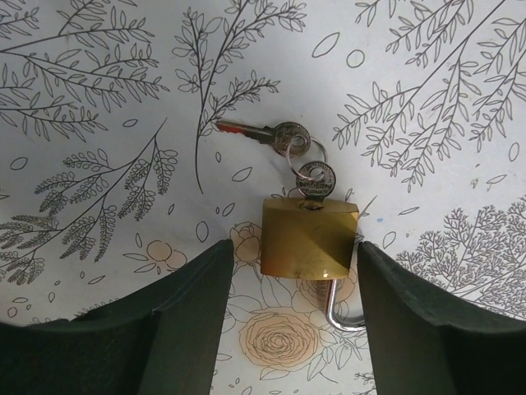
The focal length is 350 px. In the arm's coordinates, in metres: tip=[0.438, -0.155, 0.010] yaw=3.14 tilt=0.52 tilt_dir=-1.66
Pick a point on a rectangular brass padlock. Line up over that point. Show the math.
Rectangular brass padlock: pixel (310, 228)
Where the gripper would land: (295, 245)
Error right in the image ≈ 0.005 m
Error up in the image ≈ 0.013 m
Image right, in the arm's axes = (cos(yaw), sin(yaw)) = (cos(3.14), sin(3.14)) = (-1.000, 0.002)
Image up, in the arm's axes = (-sin(yaw), cos(yaw)) = (-0.002, -1.000)
Move = error right · image right + error up · image up = 0.005 · (-1.000, 0.002) + 0.013 · (-0.002, -1.000) = (-0.005, -0.013) m
Goal = tip + move = (0.438, -0.155) + (-0.005, -0.013) = (0.433, -0.168) m
Length of the move = √((-0.005)² + (-0.013)²) = 0.014 m
Lined up to begin with (within 0.02 m)? 0.014 < 0.02, so yes
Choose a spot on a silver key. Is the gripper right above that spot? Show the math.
Silver key: pixel (315, 189)
Where the gripper would land: (295, 245)
Error right in the image ≈ 0.007 m
Error up in the image ≈ 0.025 m
Image right, in the arm's axes = (cos(yaw), sin(yaw)) = (cos(3.14), sin(3.14)) = (-1.000, 0.002)
Image up, in the arm's axes = (-sin(yaw), cos(yaw)) = (-0.002, -1.000)
Move = error right · image right + error up · image up = 0.007 · (-1.000, 0.002) + 0.025 · (-0.002, -1.000) = (-0.007, -0.025) m
Goal = tip + move = (0.438, -0.155) + (-0.007, -0.025) = (0.431, -0.180) m
Length of the move = √((-0.007)² + (-0.025)²) = 0.026 m
Lined up (within 0.02 m)? 0.026 ≥ 0.02, so no
